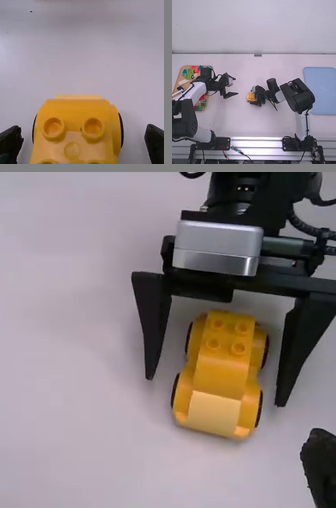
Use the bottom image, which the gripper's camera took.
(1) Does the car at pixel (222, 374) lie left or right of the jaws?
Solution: right
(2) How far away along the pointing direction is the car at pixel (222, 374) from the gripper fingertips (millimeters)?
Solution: 107
